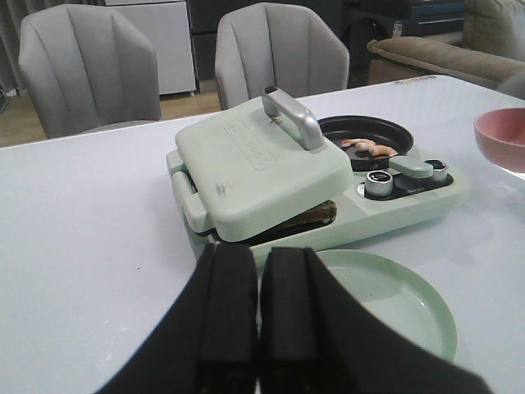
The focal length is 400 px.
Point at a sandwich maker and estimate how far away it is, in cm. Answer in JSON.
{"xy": [265, 180], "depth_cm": 43.4}
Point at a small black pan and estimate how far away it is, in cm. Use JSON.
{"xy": [338, 129], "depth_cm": 67.4}
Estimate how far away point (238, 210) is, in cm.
40.7
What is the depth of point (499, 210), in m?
0.57
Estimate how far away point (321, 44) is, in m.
1.40
